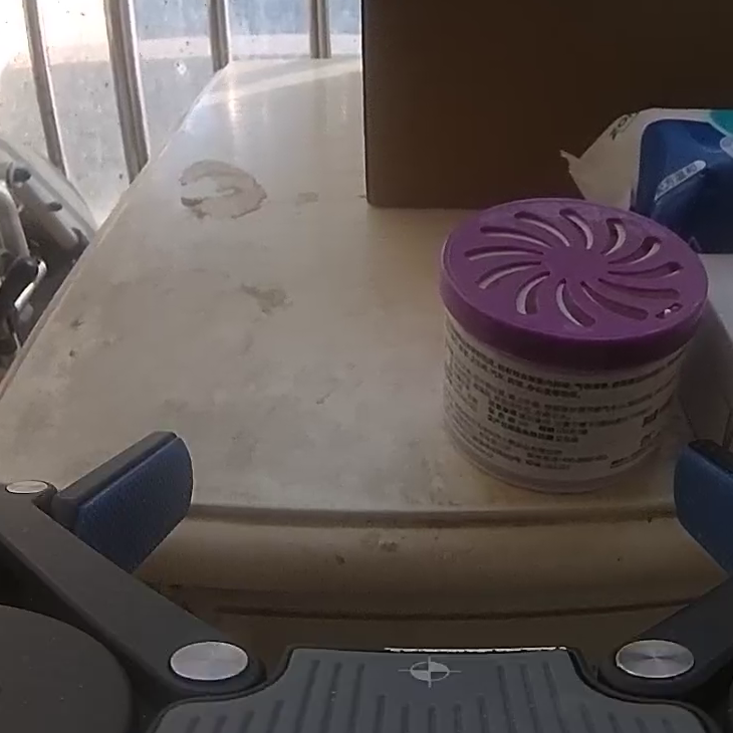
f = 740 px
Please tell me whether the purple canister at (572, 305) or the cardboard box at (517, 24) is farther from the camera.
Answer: It would be the cardboard box.
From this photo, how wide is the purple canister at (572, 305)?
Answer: Roughly 2.8 in.
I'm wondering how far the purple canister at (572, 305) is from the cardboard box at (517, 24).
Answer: Approximately 6.6 in.
